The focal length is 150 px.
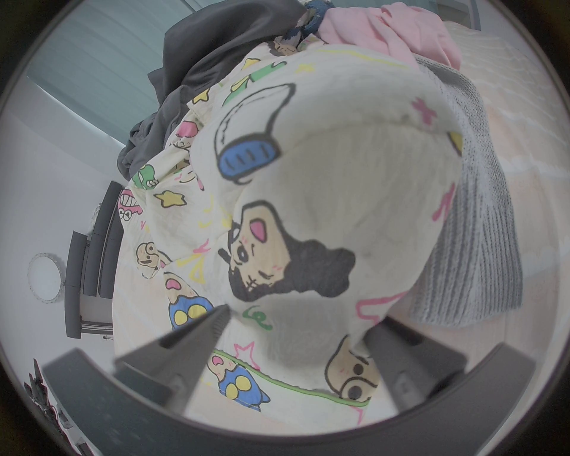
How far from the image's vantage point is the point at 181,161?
130 mm

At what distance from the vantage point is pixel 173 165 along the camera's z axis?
12.7 centimetres

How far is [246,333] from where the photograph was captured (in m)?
0.090

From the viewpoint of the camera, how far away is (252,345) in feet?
0.284

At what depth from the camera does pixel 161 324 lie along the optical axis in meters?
0.137

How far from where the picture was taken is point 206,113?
11.1 cm

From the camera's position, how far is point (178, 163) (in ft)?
0.427

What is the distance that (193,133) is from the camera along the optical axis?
12.0 centimetres

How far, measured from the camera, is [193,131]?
0.392 feet
